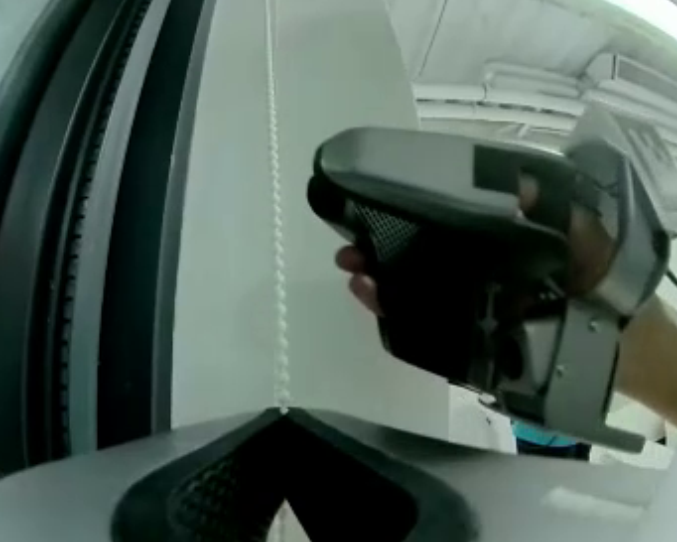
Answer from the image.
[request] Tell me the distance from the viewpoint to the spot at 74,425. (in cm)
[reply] 13.5 centimeters
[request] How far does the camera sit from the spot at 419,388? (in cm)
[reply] 23.0 centimeters
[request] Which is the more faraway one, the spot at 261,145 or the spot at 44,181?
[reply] The spot at 261,145
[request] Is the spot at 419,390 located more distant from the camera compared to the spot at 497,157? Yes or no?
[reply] Yes
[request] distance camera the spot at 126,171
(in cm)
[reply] 20.7 centimeters
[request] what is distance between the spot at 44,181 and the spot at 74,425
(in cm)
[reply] 17.8 centimeters
